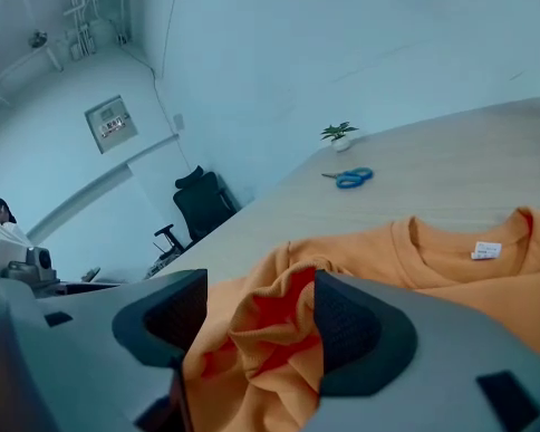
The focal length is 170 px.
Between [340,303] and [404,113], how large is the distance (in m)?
0.597

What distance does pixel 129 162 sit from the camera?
135.7cm

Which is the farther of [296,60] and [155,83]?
[155,83]

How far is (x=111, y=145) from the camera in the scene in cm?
119.9

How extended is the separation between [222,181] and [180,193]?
1.498ft

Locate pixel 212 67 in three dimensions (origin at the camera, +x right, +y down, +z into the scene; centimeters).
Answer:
(-33.3, -87.5, 73.6)

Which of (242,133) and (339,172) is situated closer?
(339,172)

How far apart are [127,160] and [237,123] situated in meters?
1.317

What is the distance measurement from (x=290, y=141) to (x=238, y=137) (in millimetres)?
443

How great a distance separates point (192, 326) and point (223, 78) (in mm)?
1097

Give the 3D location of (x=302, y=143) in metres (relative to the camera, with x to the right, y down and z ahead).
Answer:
(0.157, -0.332, 0.732)

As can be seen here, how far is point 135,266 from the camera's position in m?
1.563

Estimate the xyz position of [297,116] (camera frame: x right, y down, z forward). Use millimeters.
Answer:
(126, -426, 653)

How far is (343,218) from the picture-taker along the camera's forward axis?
23.5 cm

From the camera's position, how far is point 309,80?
505 mm

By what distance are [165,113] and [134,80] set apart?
566 mm

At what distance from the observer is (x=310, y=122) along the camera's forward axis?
631 millimetres

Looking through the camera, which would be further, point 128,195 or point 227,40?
point 128,195

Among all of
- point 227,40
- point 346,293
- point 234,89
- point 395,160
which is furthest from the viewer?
point 234,89

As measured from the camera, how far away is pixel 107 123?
112.6 centimetres

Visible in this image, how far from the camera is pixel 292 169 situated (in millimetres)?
893

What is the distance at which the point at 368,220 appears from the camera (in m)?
0.204

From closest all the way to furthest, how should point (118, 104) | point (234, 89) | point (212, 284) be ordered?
1. point (212, 284)
2. point (234, 89)
3. point (118, 104)
